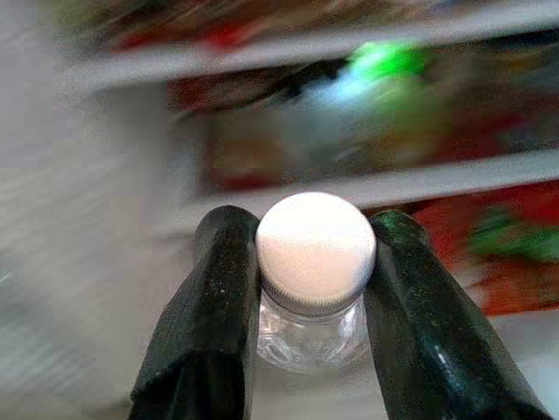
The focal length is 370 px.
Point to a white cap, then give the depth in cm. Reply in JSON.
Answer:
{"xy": [315, 246], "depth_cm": 8.3}

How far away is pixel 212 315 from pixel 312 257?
29mm

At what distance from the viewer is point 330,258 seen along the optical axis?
82 millimetres

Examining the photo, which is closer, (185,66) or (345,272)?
(345,272)

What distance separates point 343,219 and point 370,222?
1.1cm

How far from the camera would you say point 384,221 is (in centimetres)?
8.8

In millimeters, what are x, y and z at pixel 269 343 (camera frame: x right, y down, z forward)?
(-3, 40, 108)

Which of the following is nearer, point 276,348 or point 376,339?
point 376,339

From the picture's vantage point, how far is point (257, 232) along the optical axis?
86 mm

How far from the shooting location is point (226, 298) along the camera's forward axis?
0.207ft

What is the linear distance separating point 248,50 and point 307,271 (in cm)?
21.9

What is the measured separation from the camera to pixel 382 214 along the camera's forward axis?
92 mm

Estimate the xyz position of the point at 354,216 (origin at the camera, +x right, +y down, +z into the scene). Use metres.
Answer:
(0.018, 0.002, 0.086)

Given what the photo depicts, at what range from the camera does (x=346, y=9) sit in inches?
9.45

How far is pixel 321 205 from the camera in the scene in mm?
87

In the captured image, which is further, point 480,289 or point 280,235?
point 480,289

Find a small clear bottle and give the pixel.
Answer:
(309, 331)

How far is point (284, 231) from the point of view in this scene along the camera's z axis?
3.36 inches
